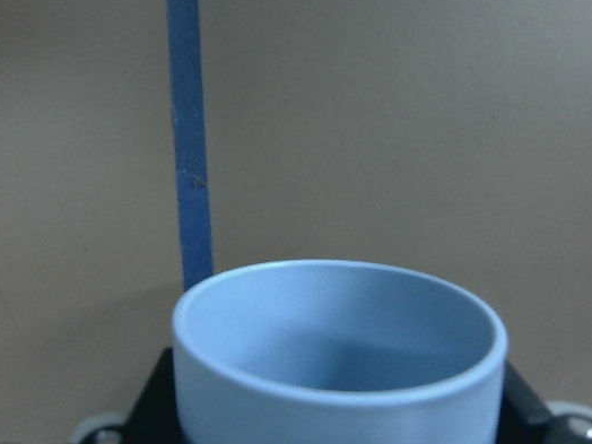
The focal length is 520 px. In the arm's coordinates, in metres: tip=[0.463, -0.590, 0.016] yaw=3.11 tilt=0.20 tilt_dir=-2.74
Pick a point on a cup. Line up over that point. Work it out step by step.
Cup: pixel (302, 350)
Spot straight below the gripper: (324, 363)
Offset right in the image: about -0.008 m
Offset up in the image: about 0.007 m
Image right, in the arm's axes = (cos(yaw), sin(yaw)) = (cos(3.11), sin(3.11)) = (-1.000, 0.032)
Image up, in the arm's axes = (-sin(yaw), cos(yaw)) = (-0.032, -1.000)
Move = offset right * image right + offset up * image up = -0.008 * (-1.000, 0.032) + 0.007 * (-0.032, -1.000) = (0.008, -0.007) m
Goal = tip + move = (0.463, -0.590) + (0.008, -0.007) = (0.471, -0.597) m
Distance to move = sqrt(0.008^2 + (-0.007)^2) = 0.011 m
Already lined up (within 0.02 m)? 0.011 < 0.02, so yes
